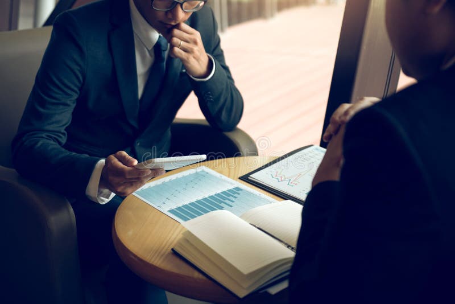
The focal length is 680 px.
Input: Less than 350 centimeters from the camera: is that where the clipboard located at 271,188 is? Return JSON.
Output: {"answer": true}
